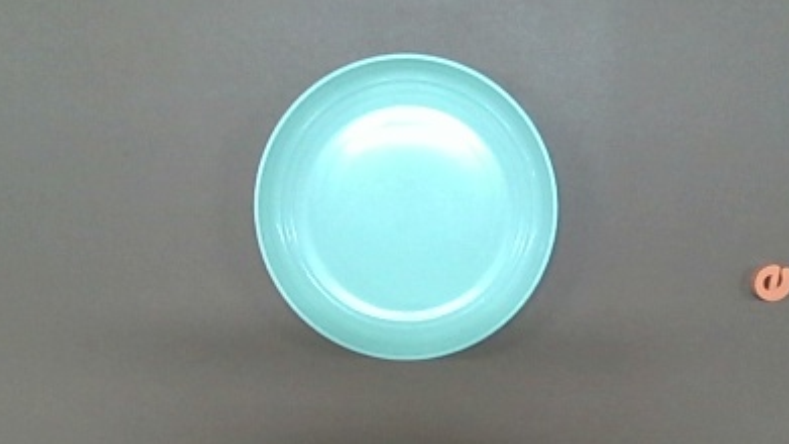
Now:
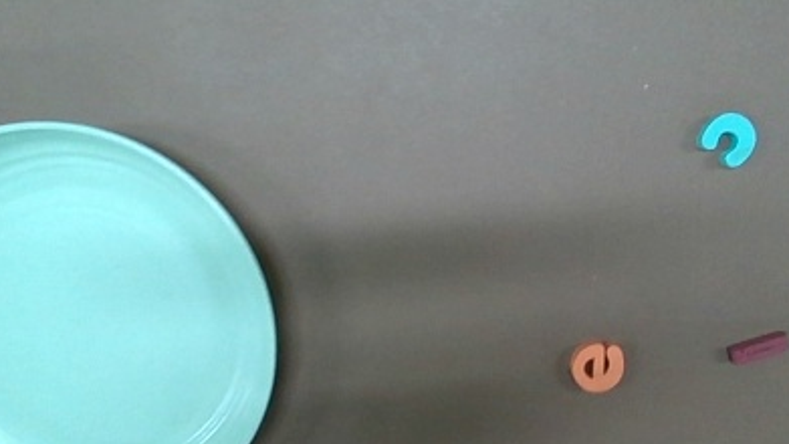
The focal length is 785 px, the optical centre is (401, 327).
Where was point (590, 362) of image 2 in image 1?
[768, 277]
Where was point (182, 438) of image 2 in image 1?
[462, 302]
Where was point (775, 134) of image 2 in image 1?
out of view
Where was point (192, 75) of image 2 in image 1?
[517, 38]
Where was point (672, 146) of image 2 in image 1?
out of view
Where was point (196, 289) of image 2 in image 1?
[493, 191]
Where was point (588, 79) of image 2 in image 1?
out of view
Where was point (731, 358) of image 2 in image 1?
out of view
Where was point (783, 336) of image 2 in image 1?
out of view
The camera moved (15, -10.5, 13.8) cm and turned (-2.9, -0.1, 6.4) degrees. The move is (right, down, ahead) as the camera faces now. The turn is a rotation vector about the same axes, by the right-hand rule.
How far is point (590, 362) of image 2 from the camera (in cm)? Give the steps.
Match in image 1: (768, 277)
Lens distortion: small
Corrected for the turn = (768, 277) rotated by (2.9, 0.1, -6.4) degrees = (762, 196)
Shift in x = 762 - 590 = 172 px
Pixels from centre = 762 - 401 = 361 px
Depth = (focal length × move right - pixels from centre × move ahead) / shift = (785 × 15 - 361 × 13.8) / 172 = (11775 - 4981.8) / 172 = 6793.2 / 172 = 39.5 cm
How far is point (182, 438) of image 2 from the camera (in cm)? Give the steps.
Match in image 1: (462, 302)
Lens distortion: small
Corrected for the turn = (462, 302) rotated by (2.9, 0.1, -6.4) degrees = (458, 255)
Shift in x = 458 - 182 = 276 px
Pixels from centre = 458 - 401 = 57 px
Depth = (focal length × move right - pixels from centre × move ahead) / shift = (785 × 15 - 57 × 13.8) / 276 = (11775 - 786.6) / 276 = 10988.4 / 276 = 39.8 cm
